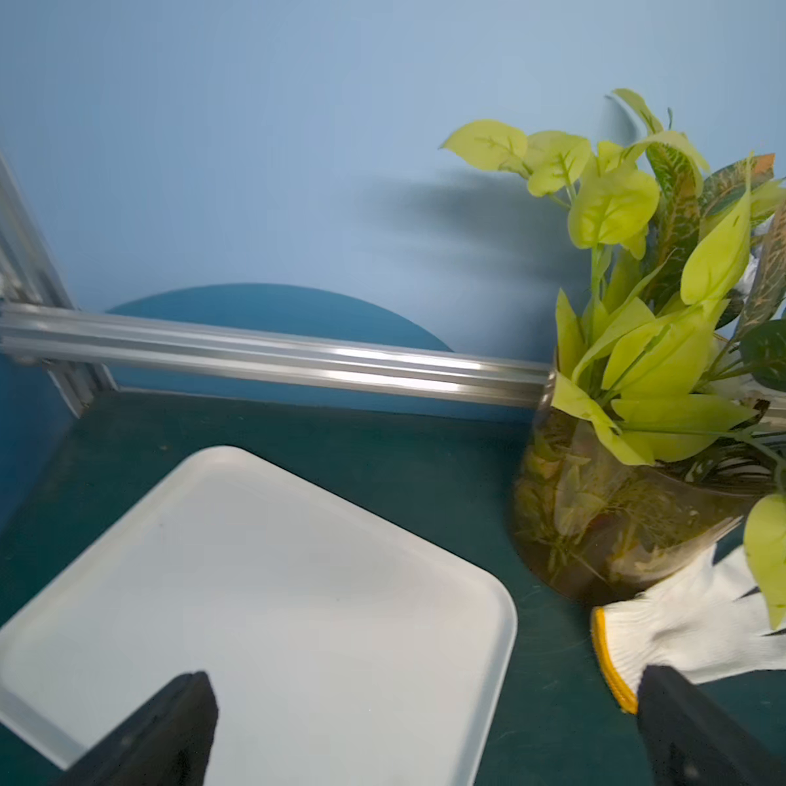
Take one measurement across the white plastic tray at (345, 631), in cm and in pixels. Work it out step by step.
Real size ≈ 32.5 cm
Opposite edges: (38, 594), (510, 652)
Size in the image = √((510 − 38)² + (652 − 594)²) = 476 px
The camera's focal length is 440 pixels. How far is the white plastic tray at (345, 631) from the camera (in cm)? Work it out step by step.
Distance = focal length × real size / size in the image = 440 × 32.5 / 476 = 30.0 cm
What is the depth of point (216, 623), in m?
0.306
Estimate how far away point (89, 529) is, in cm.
33.8
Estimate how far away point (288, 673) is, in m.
0.293
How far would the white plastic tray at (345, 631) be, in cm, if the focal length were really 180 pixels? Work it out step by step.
Distance = focal length × real size / size in the image = 180 × 32.5 / 476 = 12.3 cm
